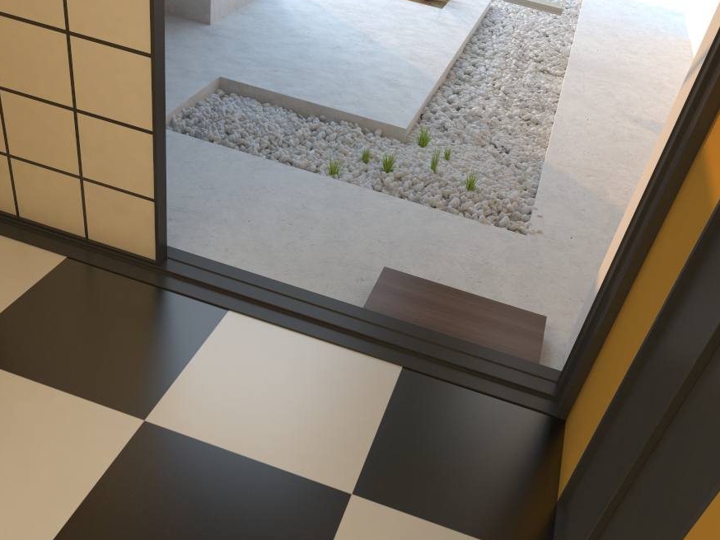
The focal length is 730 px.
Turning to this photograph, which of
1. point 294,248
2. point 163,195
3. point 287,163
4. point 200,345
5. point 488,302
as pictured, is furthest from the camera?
point 287,163

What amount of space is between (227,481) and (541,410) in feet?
3.59

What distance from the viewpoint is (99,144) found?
2.56 metres

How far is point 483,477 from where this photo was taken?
2.19m

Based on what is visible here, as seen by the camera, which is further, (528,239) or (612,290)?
(528,239)

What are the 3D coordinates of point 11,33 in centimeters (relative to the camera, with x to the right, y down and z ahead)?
(-113, -77, 243)

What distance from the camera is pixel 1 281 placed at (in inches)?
101

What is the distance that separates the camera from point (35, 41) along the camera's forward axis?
95.2 inches

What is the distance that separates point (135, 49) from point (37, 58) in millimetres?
382

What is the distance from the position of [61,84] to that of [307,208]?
4.44 feet

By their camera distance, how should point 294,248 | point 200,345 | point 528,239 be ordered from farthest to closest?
point 528,239
point 294,248
point 200,345

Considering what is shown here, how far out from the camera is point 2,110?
2.61 metres

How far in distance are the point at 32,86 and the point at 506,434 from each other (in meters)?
1.97

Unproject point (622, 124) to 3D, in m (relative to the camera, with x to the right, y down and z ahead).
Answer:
(1.82, -1.00, 5.12)

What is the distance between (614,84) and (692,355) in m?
4.81

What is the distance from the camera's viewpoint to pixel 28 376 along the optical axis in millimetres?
2233

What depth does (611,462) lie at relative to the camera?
1.78 metres

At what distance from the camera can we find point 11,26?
2.42m

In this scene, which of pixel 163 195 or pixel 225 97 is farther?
pixel 225 97

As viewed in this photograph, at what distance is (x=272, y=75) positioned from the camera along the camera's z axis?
4.68 meters

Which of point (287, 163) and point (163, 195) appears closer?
point (163, 195)

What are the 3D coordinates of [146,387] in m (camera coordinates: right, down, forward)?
(-0.67, 0.37, 2.27)

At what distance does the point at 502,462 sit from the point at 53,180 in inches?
74.4
